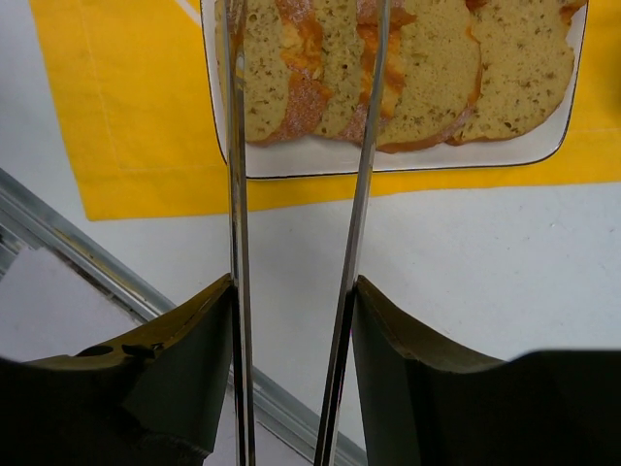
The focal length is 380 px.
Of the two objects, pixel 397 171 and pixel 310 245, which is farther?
pixel 310 245

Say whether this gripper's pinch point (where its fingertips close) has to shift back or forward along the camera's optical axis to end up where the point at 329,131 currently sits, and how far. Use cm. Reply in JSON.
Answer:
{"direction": "forward", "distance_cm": 10.9}

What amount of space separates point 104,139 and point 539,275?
0.39 meters

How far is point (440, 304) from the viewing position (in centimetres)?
34.4

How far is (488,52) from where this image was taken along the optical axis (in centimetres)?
24.2

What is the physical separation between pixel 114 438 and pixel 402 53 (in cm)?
23.4

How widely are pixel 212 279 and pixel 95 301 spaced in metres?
0.12

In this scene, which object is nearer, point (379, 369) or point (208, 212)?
point (379, 369)

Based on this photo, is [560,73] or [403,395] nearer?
[403,395]

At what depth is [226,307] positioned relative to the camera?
12.5 cm

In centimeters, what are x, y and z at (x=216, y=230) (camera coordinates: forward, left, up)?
(34.2, 8.5, 0.7)

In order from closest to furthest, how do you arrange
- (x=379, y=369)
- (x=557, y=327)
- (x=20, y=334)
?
(x=379, y=369) < (x=557, y=327) < (x=20, y=334)

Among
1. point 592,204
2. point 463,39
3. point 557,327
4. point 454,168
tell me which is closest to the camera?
point 463,39

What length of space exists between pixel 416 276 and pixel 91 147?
30.6cm

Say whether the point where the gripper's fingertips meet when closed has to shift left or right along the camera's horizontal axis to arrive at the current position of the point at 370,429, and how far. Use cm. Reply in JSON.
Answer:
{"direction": "right", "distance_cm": 2.3}

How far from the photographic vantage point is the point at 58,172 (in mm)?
339

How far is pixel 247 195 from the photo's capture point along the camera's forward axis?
0.33 meters

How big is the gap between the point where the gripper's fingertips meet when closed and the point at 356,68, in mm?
146

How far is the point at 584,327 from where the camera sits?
338mm

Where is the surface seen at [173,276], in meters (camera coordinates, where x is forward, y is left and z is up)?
(0.361, 0.131, -0.036)

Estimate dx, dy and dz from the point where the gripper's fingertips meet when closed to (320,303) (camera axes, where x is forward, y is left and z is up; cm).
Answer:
(20.5, -1.5, -4.3)

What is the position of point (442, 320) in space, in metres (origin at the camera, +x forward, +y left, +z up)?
(0.348, -0.121, -0.075)

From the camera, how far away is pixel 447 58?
228 millimetres

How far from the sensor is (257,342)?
37.4 centimetres

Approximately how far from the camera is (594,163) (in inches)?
11.60

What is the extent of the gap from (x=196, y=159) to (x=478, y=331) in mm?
296

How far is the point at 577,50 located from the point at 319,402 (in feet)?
1.20
